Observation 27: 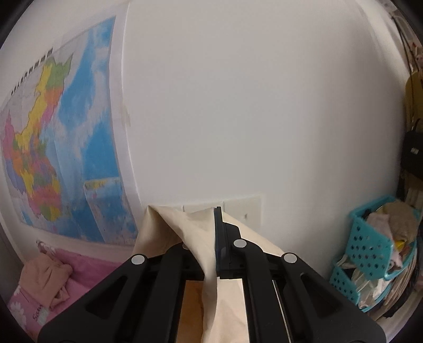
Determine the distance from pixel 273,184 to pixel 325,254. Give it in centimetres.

34.1

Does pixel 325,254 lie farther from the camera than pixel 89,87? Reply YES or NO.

YES

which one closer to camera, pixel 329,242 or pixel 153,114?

pixel 153,114

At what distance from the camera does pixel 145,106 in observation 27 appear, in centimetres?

27.6

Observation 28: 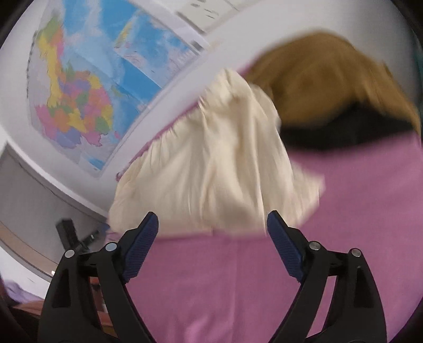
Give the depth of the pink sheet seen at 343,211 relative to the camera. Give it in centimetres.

10.8

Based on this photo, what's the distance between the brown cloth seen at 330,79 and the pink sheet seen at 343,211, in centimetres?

15.2

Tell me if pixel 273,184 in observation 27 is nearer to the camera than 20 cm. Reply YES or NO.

NO

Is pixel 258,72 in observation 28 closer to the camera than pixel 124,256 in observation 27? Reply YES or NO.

YES

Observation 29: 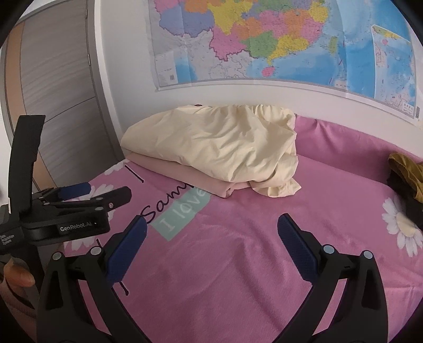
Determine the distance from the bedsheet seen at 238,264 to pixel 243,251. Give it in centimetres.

1.7

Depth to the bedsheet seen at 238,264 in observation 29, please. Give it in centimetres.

16.0

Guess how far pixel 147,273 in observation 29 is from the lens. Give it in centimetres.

15.9

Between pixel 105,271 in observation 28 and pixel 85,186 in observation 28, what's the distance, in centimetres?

125.8

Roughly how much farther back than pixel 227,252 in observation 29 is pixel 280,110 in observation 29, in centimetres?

14.8

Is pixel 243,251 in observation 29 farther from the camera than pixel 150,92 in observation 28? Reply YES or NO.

NO

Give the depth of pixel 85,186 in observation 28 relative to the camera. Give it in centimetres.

93.1

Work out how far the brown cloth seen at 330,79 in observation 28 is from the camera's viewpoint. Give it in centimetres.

13.5

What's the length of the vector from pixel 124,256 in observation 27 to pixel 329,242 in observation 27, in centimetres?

61.4

